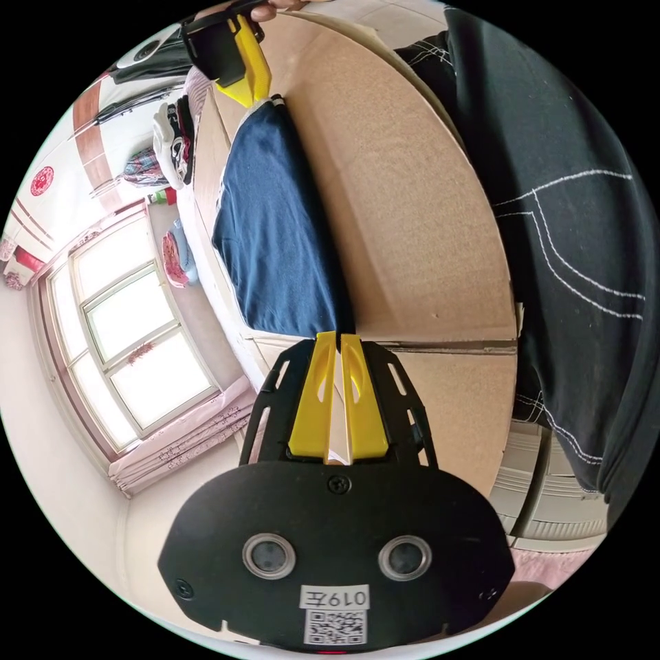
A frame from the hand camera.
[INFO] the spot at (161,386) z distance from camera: 225.2 cm
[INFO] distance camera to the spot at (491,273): 12.2 cm
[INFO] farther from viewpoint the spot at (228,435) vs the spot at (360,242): the spot at (228,435)
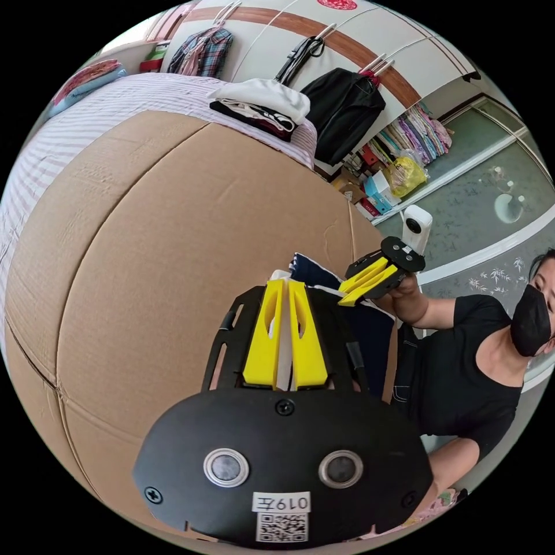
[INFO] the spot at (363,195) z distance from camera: 197.2 cm
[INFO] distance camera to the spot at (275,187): 40.4 cm
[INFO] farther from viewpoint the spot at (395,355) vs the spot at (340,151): the spot at (340,151)
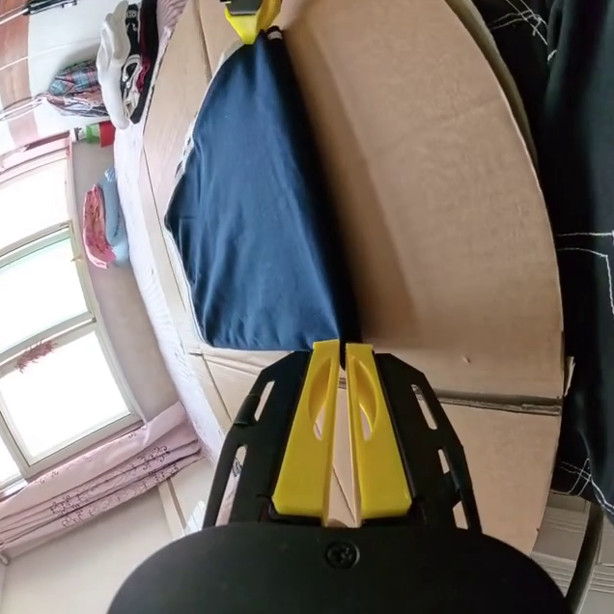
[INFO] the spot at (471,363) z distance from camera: 19.3 cm
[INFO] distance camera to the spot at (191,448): 255.3 cm
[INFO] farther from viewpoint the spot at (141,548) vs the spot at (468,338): the spot at (141,548)
